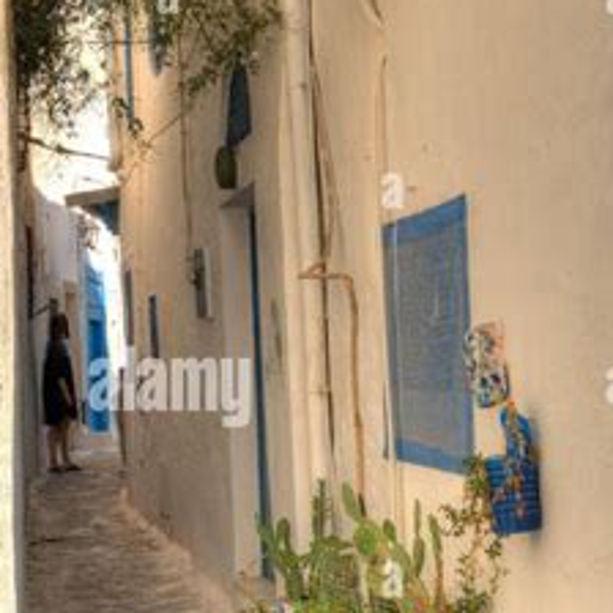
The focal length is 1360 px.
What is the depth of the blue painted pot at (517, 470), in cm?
403.5
